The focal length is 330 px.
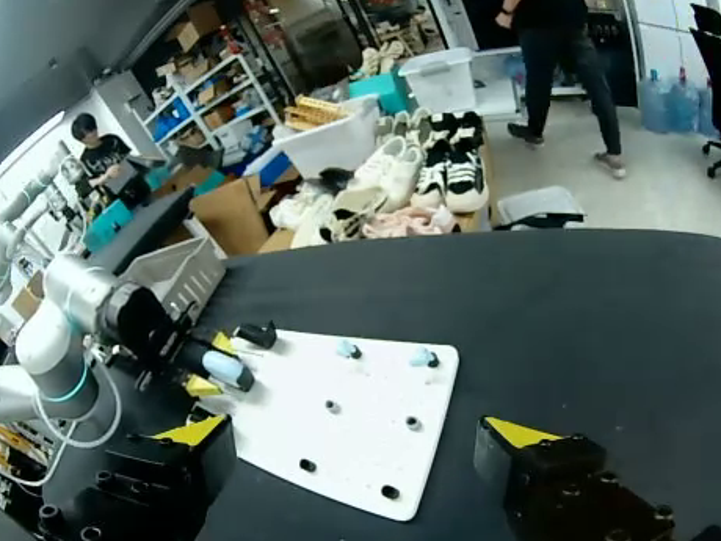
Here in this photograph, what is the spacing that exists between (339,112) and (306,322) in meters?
1.082

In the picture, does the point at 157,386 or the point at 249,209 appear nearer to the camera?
the point at 157,386

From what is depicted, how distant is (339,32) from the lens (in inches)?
142.85

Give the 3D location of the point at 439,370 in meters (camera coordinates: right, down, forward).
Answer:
(0.070, 0.087, 0.274)

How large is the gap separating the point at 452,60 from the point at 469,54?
0.130m

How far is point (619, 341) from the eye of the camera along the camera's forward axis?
0.729 ft

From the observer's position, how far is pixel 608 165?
4.809ft

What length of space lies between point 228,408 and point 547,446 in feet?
1.159

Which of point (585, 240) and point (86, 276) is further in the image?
point (86, 276)

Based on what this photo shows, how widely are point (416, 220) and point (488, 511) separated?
25.77 inches

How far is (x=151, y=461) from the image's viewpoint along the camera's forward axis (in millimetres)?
54

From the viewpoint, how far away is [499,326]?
289 millimetres

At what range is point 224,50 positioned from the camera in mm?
2724

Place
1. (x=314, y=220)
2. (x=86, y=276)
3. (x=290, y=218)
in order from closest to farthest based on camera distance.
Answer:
(x=86, y=276) → (x=314, y=220) → (x=290, y=218)

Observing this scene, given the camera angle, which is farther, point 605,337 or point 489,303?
point 489,303

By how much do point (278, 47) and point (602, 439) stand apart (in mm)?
3835

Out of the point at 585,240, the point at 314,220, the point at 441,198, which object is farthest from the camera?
the point at 314,220

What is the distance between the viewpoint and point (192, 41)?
260.1 cm

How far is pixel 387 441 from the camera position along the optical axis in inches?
9.59

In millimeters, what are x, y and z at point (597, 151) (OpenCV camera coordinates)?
(1524, -809, 1637)

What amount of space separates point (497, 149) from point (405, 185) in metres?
1.494

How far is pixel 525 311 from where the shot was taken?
288mm

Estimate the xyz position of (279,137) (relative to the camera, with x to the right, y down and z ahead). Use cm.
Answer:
(-33.5, -56.7, 128.8)
